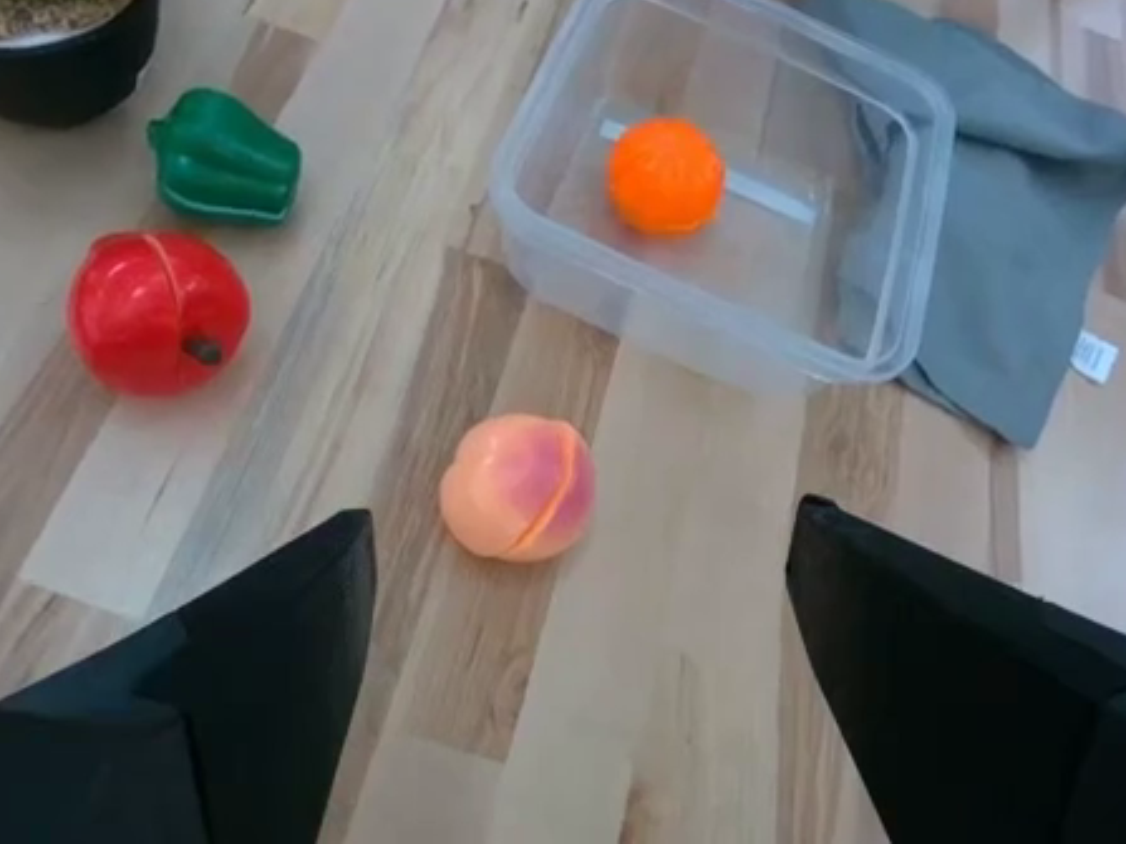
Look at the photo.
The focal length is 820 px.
what's the real distance the red fruit at x=159, y=290 to the orange toy fruit at x=663, y=167
Answer in a sentence. -> From the red fruit at x=159, y=290 to the orange toy fruit at x=663, y=167 it is 20.8 cm.
Check whether the orange toy fruit at x=663, y=167 measures more than 3 cm from side to side. Answer yes or no. -> yes
nearer the camera? the red fruit at x=159, y=290 or the orange toy fruit at x=663, y=167
Answer in a sentence. -> Comparing the red fruit at x=159, y=290 with the orange toy fruit at x=663, y=167, the nearer to the camera is the red fruit.
